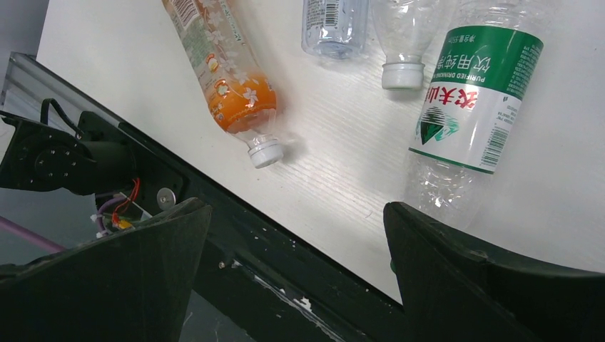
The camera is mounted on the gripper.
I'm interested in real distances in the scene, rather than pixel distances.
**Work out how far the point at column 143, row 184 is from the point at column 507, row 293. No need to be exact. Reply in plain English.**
The point at column 143, row 184 and the point at column 507, row 293 sit about 41 cm from each other.

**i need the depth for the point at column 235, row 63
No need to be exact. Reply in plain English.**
Relative to the camera, the point at column 235, row 63 sits at a depth of 28 cm.

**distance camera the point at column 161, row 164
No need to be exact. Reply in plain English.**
The depth of the point at column 161, row 164 is 38 cm.

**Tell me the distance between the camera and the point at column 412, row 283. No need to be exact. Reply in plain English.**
In this image, the depth of the point at column 412, row 283 is roughly 11 cm.

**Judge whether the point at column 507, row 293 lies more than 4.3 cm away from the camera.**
Yep

